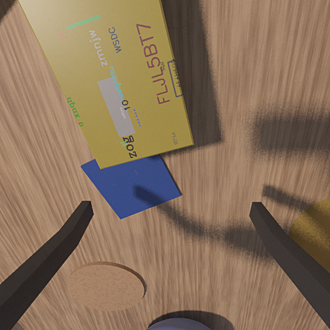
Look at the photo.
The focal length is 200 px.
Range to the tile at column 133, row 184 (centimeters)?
16.1 cm
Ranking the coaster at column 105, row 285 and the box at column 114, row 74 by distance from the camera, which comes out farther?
the coaster
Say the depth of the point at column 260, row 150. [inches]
5.9 in
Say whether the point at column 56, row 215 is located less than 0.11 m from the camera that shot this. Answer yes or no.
no
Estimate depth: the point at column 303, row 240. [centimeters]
17.0 cm
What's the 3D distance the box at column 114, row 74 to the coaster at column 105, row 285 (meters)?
0.226 m
